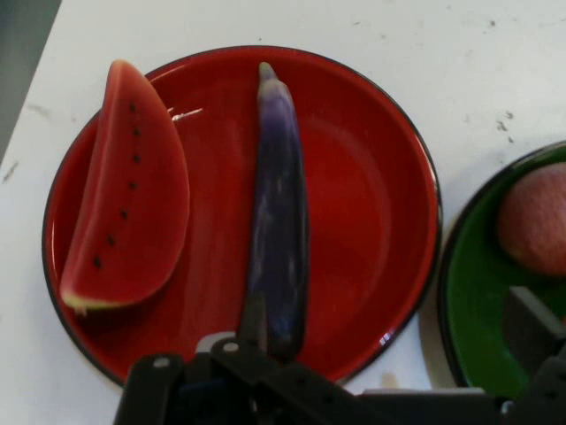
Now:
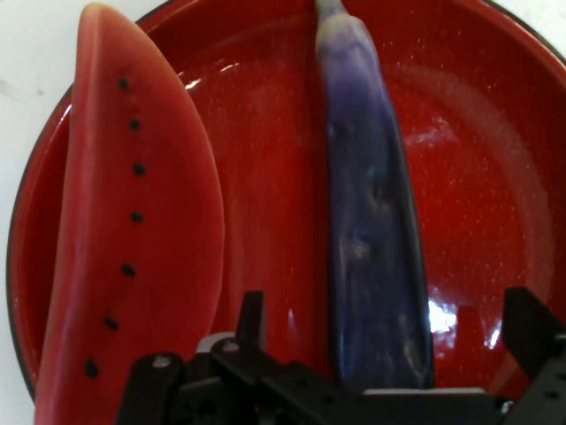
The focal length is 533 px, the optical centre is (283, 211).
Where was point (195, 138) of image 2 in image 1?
[174, 149]
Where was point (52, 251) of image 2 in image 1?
[73, 214]
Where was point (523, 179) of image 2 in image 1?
[380, 190]
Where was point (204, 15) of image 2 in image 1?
[187, 75]
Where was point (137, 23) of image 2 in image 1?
[145, 75]
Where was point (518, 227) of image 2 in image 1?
[374, 219]
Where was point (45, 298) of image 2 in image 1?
[66, 242]
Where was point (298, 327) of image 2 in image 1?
[229, 274]
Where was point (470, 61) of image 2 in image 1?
[352, 116]
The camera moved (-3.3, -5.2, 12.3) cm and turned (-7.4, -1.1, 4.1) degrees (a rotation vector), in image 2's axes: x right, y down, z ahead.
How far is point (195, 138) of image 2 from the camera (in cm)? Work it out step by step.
In image 1: (174, 149)
Lens distortion: small
Corrected for the turn = (174, 149) rotated by (7.4, 1.1, -4.1) degrees = (176, 86)
Disparity in y = 86 - 138 = -52 px
Pixels from centre = 86 - 211 = -125 px
Depth = (focal length * move down - pixels from centre * move ahead) / disparity = (533 * (-5.2) - (-125) * 12.3) / (-52) = (-2771.6 - (-1537.5)) / (-52) = -1234.1 / (-52) = 23.7 cm
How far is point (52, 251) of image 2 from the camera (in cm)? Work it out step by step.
In image 1: (73, 214)
Lens distortion: small
Corrected for the turn = (73, 214) rotated by (7.4, 1.1, -4.1) degrees = (82, 160)
Disparity in y = 160 - 251 = -91 px
Pixels from centre = 160 - 211 = -51 px
Depth = (focal length * move down - pixels from centre * move ahead) / disparity = (533 * (-5.2) - (-51) * 12.3) / (-91) = (-2771.6 - (-627.3)) / (-91) = -2144.3 / (-91) = 23.6 cm
